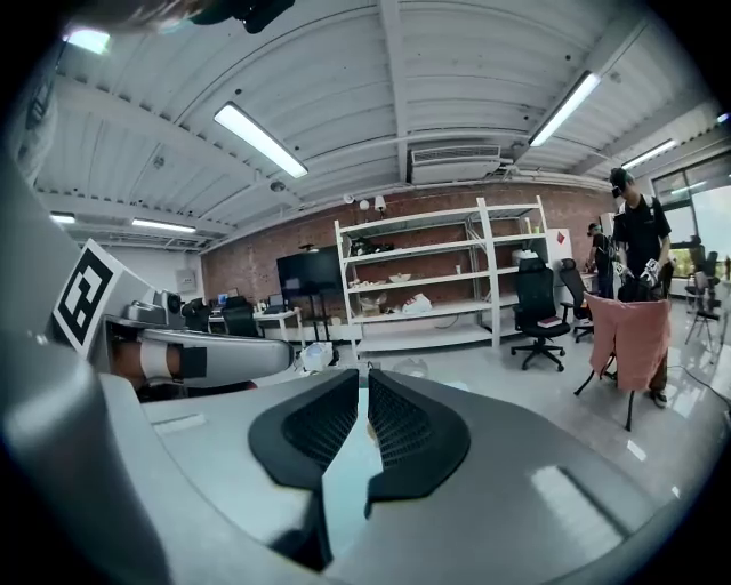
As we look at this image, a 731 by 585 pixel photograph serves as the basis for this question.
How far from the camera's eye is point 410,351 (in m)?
2.390

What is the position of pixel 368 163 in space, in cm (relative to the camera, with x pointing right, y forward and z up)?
(3.9, 224.7, 187.2)

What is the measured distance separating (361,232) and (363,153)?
1111 millimetres

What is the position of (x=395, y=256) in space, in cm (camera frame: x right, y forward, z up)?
(45.4, 256.2, 49.8)

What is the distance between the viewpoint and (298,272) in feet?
8.673

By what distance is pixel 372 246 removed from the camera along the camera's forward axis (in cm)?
228.0

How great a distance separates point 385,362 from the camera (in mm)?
2204

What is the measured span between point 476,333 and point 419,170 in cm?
238.6

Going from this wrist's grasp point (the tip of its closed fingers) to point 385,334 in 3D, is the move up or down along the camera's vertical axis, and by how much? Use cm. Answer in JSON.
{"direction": "down", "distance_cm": 67.4}

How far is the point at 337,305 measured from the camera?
3009 mm

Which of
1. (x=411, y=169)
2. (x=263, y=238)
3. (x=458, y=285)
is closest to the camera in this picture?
(x=411, y=169)

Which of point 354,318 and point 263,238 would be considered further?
point 263,238

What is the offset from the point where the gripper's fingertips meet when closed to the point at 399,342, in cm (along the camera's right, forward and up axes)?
(48.1, 225.5, -69.5)

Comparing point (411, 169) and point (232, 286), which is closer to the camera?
point (411, 169)

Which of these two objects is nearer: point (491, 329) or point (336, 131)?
point (336, 131)

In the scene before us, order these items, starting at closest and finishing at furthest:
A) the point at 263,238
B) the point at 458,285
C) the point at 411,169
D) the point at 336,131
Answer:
the point at 336,131
the point at 411,169
the point at 458,285
the point at 263,238

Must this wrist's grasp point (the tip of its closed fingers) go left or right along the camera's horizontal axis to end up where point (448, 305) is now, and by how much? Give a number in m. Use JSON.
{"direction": "right", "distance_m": 1.162}

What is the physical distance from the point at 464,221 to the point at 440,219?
1.756 feet

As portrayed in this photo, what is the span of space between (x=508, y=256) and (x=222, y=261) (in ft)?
19.968

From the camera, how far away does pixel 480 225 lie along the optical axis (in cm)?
234.3

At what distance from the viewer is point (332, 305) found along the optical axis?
9.935ft

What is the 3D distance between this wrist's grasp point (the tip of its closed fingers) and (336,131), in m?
2.347

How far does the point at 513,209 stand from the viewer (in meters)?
1.815

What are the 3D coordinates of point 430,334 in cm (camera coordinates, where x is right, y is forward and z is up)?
(95.2, 242.6, -66.4)

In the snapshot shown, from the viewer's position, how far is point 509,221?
2.232m

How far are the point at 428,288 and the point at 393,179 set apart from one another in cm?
189.2

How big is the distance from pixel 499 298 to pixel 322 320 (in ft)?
8.747
